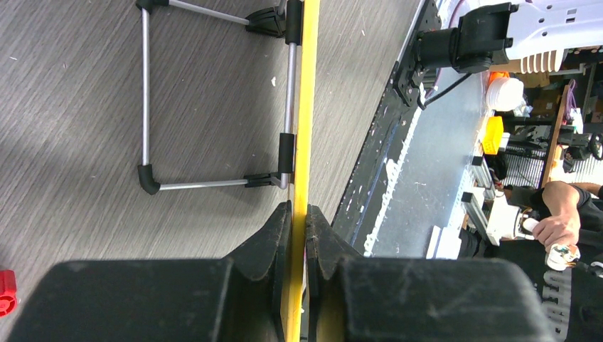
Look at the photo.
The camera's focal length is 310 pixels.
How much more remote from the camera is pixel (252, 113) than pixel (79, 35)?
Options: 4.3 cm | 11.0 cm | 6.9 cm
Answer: 11.0 cm
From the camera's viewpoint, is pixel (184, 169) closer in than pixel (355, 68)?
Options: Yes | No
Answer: Yes
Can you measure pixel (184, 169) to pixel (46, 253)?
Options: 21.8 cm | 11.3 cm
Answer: 11.3 cm
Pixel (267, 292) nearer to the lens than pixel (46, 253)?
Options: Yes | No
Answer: Yes
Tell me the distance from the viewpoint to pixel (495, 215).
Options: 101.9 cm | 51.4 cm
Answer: 101.9 cm
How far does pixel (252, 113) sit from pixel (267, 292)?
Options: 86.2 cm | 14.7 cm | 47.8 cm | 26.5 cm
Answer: 26.5 cm
